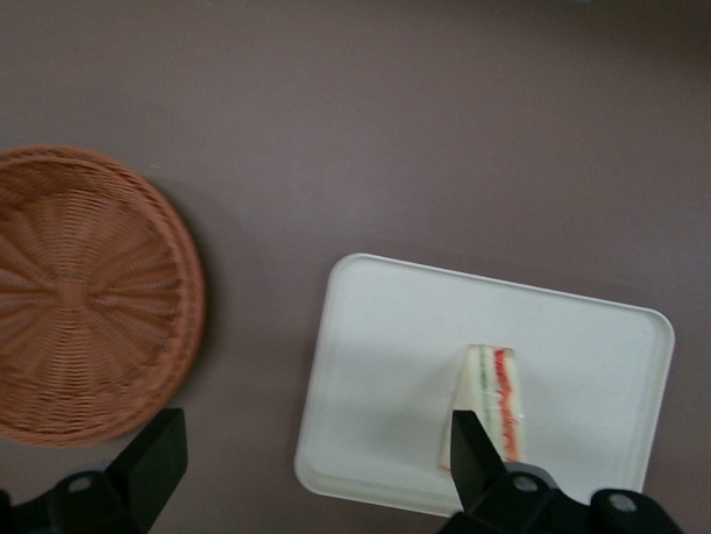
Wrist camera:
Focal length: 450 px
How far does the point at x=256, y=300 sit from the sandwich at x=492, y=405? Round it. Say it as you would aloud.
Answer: Twenty-six centimetres.
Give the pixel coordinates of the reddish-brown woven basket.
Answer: x=73, y=294
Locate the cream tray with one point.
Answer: x=399, y=335
